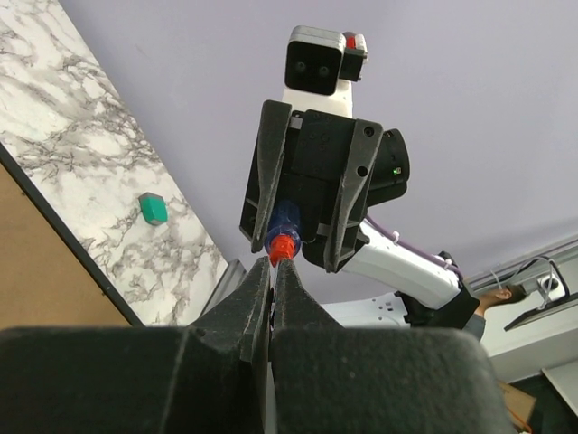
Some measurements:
Input: In this photo, does the point at (66, 310) lie less than 200 millimeters from the point the shot was taken from?
Output: No.
Input: Give me the difference in range between the point at (360, 99) and the point at (181, 394), the first being farther. I need it in mm.
Output: 652
Input: depth check: the point at (329, 38) beyond the point at (116, 265)?
Output: No.
Input: How far from the point at (116, 265) is the point at (517, 20)? I need it in mm.
Output: 781
